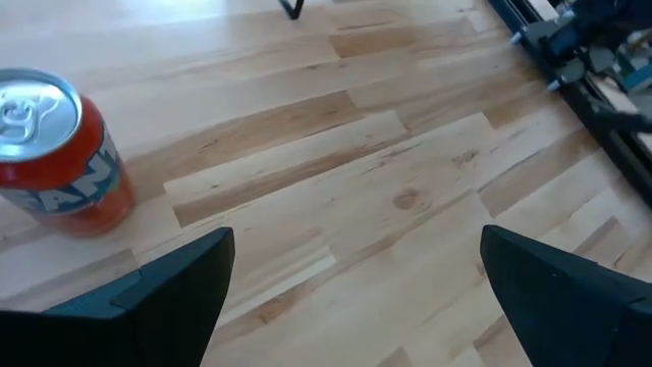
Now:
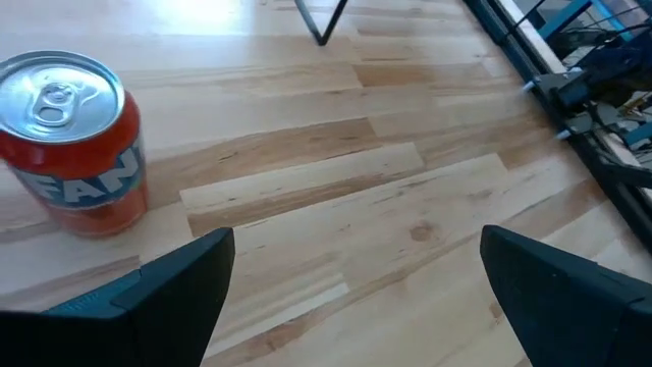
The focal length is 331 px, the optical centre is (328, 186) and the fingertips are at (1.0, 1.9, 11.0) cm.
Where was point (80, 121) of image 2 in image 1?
[43, 134]
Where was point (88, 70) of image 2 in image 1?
[44, 83]
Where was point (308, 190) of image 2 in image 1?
[290, 169]
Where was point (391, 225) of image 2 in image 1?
[375, 196]
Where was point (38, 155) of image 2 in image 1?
[9, 172]
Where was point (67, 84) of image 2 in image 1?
[24, 99]
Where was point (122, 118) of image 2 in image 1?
[83, 126]
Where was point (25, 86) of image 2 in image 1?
out of view
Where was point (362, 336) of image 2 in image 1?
[351, 303]
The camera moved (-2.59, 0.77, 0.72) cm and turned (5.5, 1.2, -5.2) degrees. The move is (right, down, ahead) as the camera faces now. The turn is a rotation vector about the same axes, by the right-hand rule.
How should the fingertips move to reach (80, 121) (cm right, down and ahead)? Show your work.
Match in image 1: (43, 134)
Lens distortion: small
With the camera's turn undone = (43, 134) rotated by (-5.5, -1.2, 5.2) degrees = (39, 140)
Shift in x = 39 − 80 = -41 px
Pixels from centre = 39 − 328 = -289 px
Depth = (focal length × move right − pixels from centre × move ahead) ÷ shift = (331 × (-2.59) − (-289) × 0.72) ÷ (-41) = (-857.29 − (-208.08)) ÷ (-41) = -649.21 ÷ (-41) = 15.8 cm
Right of the camera ≈ -12.0 cm
Down from the camera ≈ -3.2 cm
Offset = (right, down, depth) − fingertips = (-12.0, -3.2, 15.8) − (1.0, 1.9, 11.0) = (-13.0, -5.1, 4.8) cm
If I closed now, would that point be between the fingertips? no
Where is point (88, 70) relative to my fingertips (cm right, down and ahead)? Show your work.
Match in image 1: (44, 83)
Lens distortion: small
With the camera's turn undone = (44, 83) rotated by (-5.5, -1.2, 5.2) degrees = (49, 90)
Shift in x = 49 − 88 = -39 px
Pixels from centre = 49 − 328 = -279 px
Depth = (focal length × move right − pixels from centre × move ahead) ÷ shift = (331 × (-2.59) − (-279) × 0.72) ÷ (-39) = (-857.29 − (-200.88)) ÷ (-39) = -656.41 ÷ (-39) = 16.8 cm
Right of the camera ≈ -12.4 cm
Down from the camera ≈ -6.0 cm
Offset = (right, down, depth) − fingertips = (-12.4, -6.0, 16.8) − (1.0, 1.9, 11.0) = (-13.4, -7.9, 5.8) cm
If I closed now, would that point be between the fingertips? no
